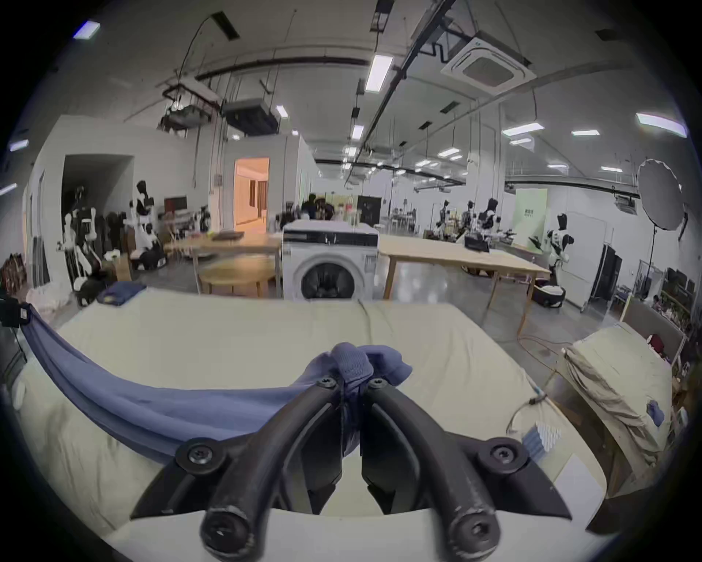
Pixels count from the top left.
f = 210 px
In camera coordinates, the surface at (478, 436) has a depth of 318 mm.
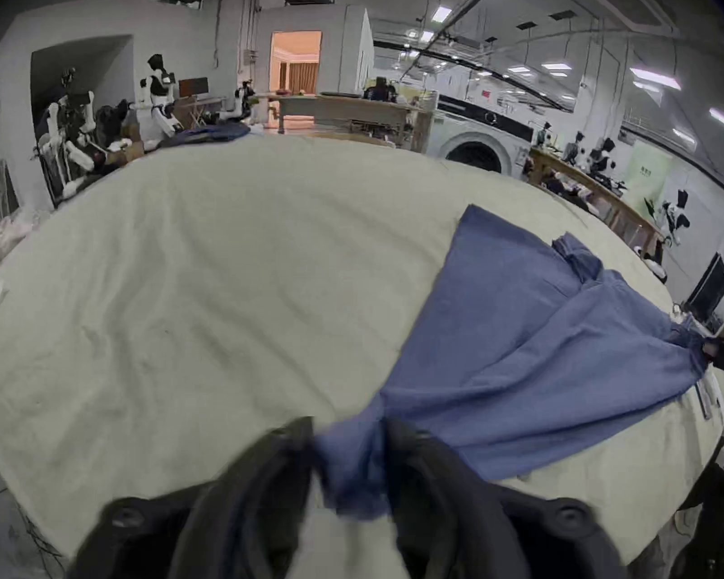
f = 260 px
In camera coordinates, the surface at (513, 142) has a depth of 1105 mm.
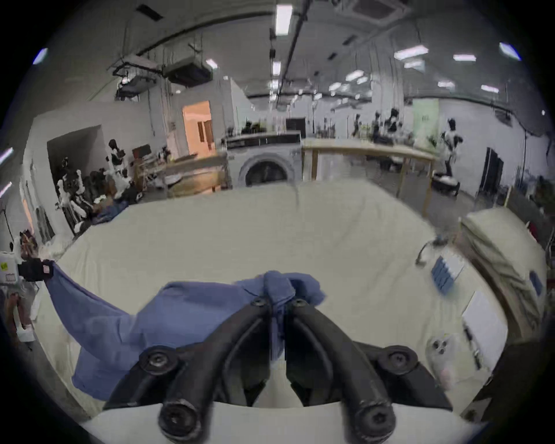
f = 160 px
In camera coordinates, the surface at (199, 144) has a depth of 5527 mm.
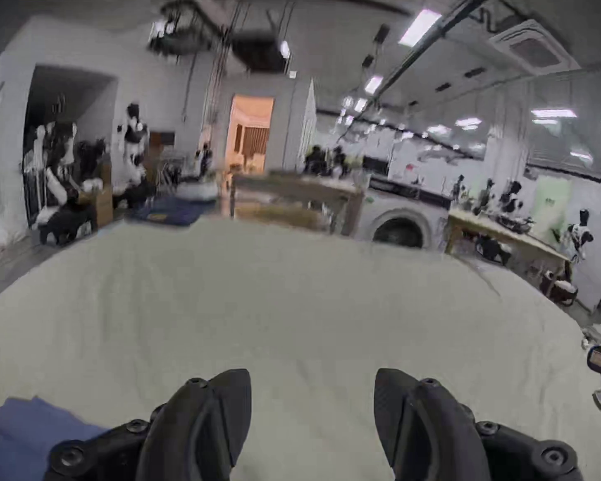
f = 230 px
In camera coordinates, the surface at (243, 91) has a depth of 5424 mm.
